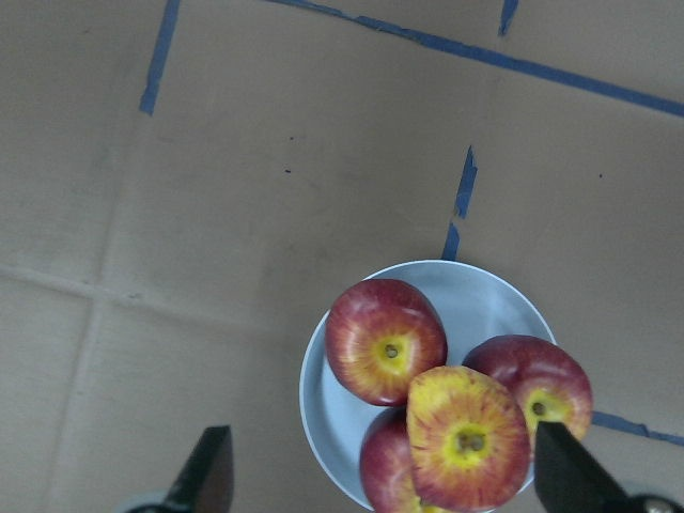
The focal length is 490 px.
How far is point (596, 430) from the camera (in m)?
0.361
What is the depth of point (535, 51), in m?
0.358
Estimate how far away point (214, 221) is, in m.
0.353
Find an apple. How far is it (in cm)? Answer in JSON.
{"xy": [386, 336], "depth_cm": 28.6}
